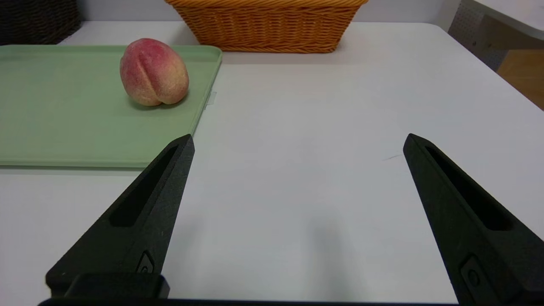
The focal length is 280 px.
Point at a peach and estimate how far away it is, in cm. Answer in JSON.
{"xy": [154, 72], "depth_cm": 28.9}
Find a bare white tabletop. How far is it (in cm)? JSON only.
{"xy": [297, 178], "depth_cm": 24.9}
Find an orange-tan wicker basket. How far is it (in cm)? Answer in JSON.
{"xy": [272, 27], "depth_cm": 41.3}
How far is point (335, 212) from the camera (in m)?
0.223
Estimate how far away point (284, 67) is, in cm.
41.4
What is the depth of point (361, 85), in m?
0.374
